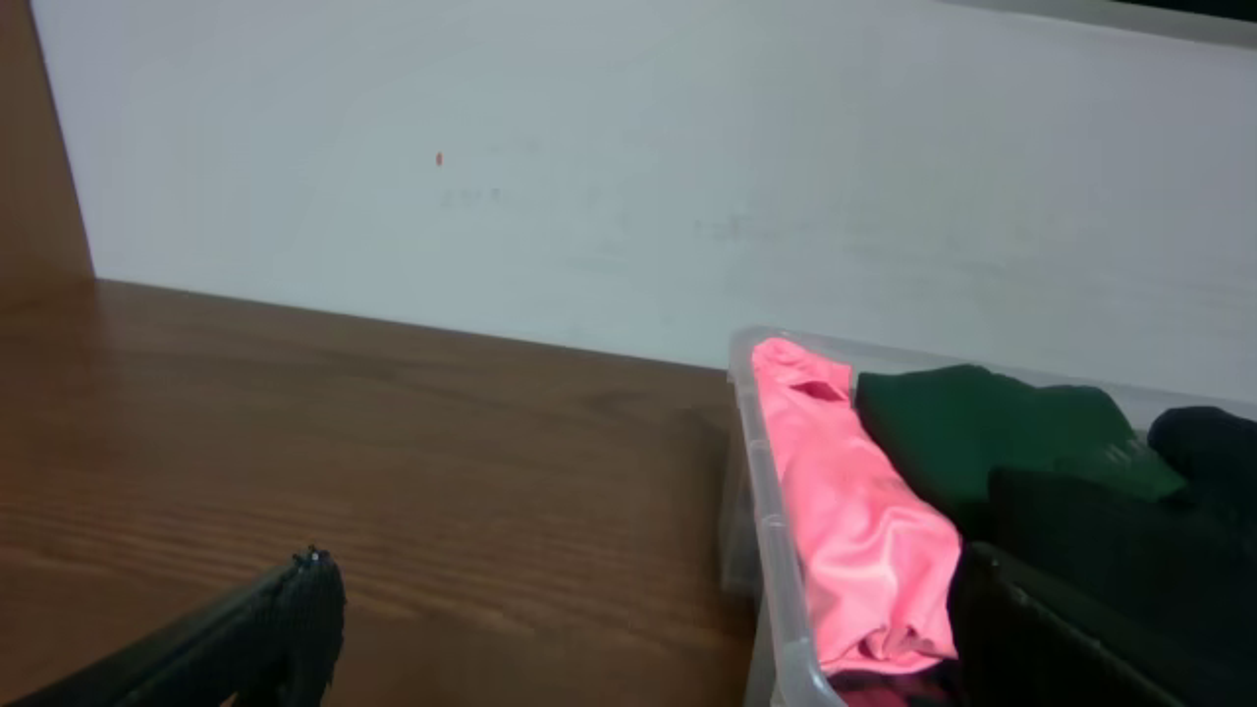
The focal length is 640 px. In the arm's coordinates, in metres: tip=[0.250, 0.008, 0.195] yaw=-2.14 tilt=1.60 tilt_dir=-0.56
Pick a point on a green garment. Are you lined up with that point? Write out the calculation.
Green garment: at (957, 421)
Spot straight below the gripper: below the picture
Gap right in the picture ≈ 0.180 m
Gap up in the picture ≈ 0.211 m
Picture right, in the arm's axes = (cos(yaw), sin(yaw)) = (cos(-2.14), sin(-2.14)) = (-0.539, -0.842)
Picture up, in the arm's axes = (-sin(yaw), cos(yaw)) = (0.842, -0.539)
Move = gap right × picture right + gap up × picture up = 0.180 × (-0.539, -0.842) + 0.211 × (0.842, -0.539) = (0.081, -0.265) m
New position = tip + move = (0.250, 0.008) + (0.081, -0.265) = (0.331, -0.257) m
Length of the move = √(0.081² + (-0.265)²) = 0.277 m
Lined up (within 0.02 m)? 0.277 ≥ 0.02, so no
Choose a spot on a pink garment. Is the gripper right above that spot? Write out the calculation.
Pink garment: at (878, 543)
Spot straight below the gripper: below the picture
Gap right in the picture ≈ 0.118 m
Gap up in the picture ≈ 0.133 m
Picture right, in the arm's axes = (cos(yaw), sin(yaw)) = (cos(-2.14), sin(-2.14)) = (-0.539, -0.842)
Picture up, in the arm's axes = (-sin(yaw), cos(yaw)) = (0.842, -0.539)
Move = gap right × picture right + gap up × picture up = 0.118 × (-0.539, -0.842) + 0.133 × (0.842, -0.539) = (0.048, -0.171) m
New position = tip + move = (0.250, 0.008) + (0.048, -0.171) = (0.298, -0.163) m
Length of the move = √(0.048² + (-0.171)²) = 0.178 m
Lined up (within 0.02 m)? 0.178 ≥ 0.02, so no
